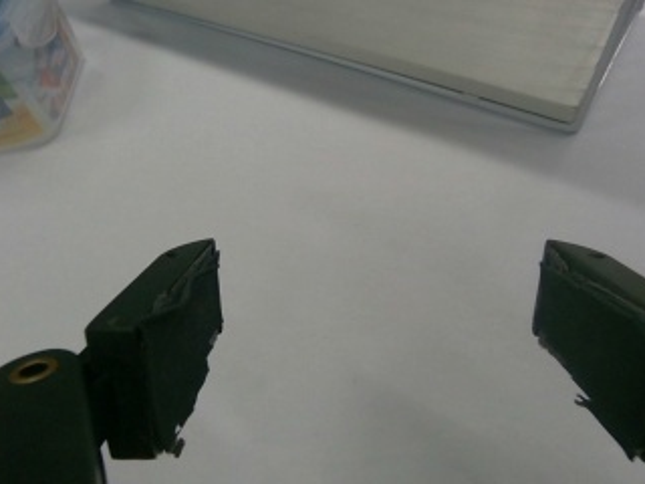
What distance is the spot at pixel <446, 279> from the camera at? Answer in a sentence.

Judging by eye, the spot at pixel <446, 279> is 18 cm from the camera.

Please identify which of the spot at pixel <430, 140> and the spot at pixel <291, 51> is nearest the camera. Answer in a sentence.

Checking the spot at pixel <430, 140> against the spot at pixel <291, 51>, the one with less depth is the spot at pixel <430, 140>.

the spot at pixel <178, 37> vs the spot at pixel <450, 178>, which is further away
Answer in a sentence.

Between the spot at pixel <178, 37> and the spot at pixel <450, 178>, the greater distance from the camera belongs to the spot at pixel <178, 37>.

